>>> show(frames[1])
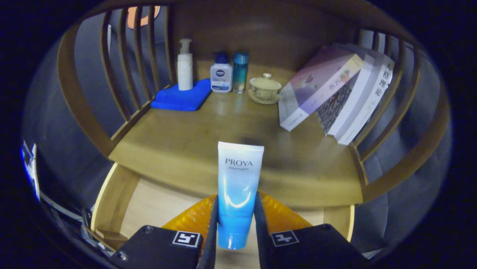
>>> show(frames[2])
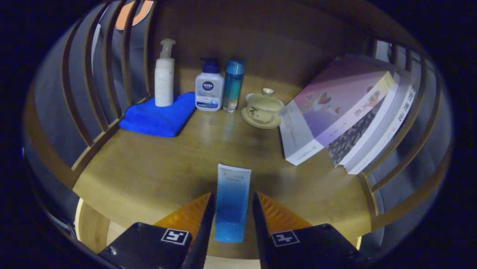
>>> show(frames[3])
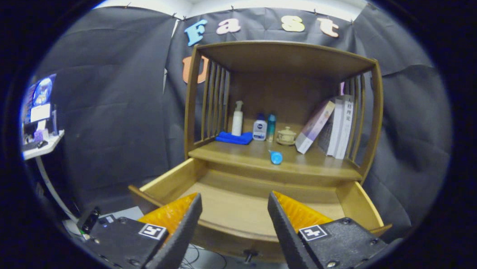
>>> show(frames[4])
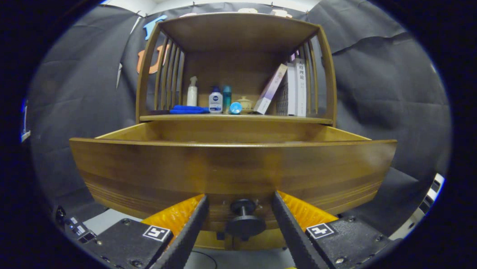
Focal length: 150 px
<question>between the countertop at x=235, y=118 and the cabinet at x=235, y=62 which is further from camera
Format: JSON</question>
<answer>{"estimate": "cabinet"}</answer>
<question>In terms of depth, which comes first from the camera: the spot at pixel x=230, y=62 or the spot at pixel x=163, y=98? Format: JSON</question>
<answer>{"estimate": "spot at pixel x=163, y=98"}</answer>
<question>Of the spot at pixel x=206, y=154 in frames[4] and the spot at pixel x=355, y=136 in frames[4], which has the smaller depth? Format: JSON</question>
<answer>{"estimate": "spot at pixel x=206, y=154 in frames[4]"}</answer>
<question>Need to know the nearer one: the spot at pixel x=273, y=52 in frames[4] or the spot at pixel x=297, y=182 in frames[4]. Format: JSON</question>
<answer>{"estimate": "spot at pixel x=297, y=182 in frames[4]"}</answer>
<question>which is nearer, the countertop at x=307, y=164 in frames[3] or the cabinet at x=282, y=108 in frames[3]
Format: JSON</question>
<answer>{"estimate": "countertop"}</answer>
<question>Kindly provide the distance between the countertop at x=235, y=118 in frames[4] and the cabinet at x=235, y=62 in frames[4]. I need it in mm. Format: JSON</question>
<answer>{"estimate_mm": 471}</answer>
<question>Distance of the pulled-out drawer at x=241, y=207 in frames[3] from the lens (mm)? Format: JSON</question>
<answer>{"estimate_mm": 352}</answer>
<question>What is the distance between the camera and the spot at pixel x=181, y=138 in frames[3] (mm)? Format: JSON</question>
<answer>{"estimate_mm": 1210}</answer>
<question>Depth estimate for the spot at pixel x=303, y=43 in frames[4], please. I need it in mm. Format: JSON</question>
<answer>{"estimate_mm": 442}</answer>
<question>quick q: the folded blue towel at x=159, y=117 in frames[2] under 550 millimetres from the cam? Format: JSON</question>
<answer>{"estimate": true}</answer>
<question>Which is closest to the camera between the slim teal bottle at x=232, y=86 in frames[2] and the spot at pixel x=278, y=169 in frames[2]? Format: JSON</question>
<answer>{"estimate": "spot at pixel x=278, y=169 in frames[2]"}</answer>
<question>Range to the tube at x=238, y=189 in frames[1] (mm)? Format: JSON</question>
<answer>{"estimate_mm": 120}</answer>
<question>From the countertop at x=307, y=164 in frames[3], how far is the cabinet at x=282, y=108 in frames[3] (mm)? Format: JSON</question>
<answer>{"estimate_mm": 368}</answer>
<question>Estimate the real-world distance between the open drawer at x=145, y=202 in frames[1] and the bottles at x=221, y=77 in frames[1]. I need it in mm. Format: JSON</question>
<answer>{"estimate_mm": 430}</answer>
